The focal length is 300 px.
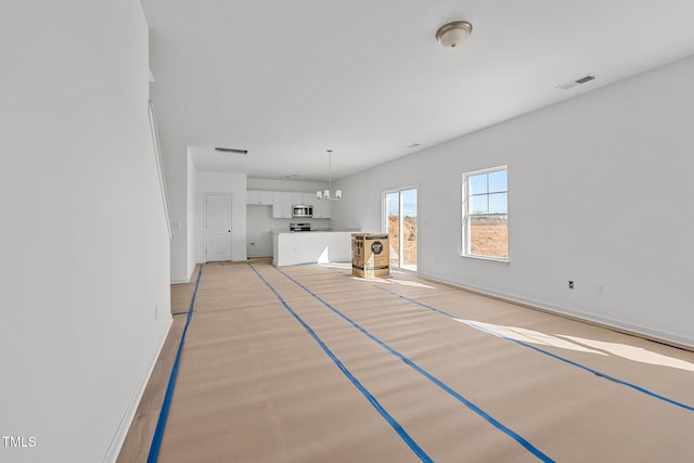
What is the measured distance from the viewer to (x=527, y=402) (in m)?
1.92

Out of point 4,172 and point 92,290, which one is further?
point 92,290

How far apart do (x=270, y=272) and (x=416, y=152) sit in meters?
4.20

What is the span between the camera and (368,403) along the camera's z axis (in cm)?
190

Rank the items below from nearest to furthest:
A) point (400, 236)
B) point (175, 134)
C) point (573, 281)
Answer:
point (573, 281), point (175, 134), point (400, 236)

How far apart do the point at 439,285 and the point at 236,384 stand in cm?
416

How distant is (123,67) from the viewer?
1750 mm

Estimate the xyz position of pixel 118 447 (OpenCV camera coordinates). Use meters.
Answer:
(-1.12, 1.06, 1.49)

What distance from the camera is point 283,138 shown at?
552 centimetres

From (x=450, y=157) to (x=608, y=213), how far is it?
2702mm

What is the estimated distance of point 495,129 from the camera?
475 centimetres

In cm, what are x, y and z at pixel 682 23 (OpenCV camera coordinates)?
(259, -161, 235)

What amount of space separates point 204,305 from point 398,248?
462 cm

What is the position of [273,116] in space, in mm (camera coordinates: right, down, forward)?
(-1062, -1667, 4414)

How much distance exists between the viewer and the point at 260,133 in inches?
207

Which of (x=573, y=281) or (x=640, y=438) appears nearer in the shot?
(x=640, y=438)

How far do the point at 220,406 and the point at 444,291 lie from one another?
3956 mm

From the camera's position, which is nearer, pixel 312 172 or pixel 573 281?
pixel 573 281

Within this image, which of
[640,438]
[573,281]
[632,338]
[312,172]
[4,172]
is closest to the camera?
[4,172]

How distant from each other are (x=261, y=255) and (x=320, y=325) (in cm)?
742

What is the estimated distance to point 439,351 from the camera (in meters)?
2.66

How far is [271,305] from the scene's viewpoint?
414 cm

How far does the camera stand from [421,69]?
120 inches
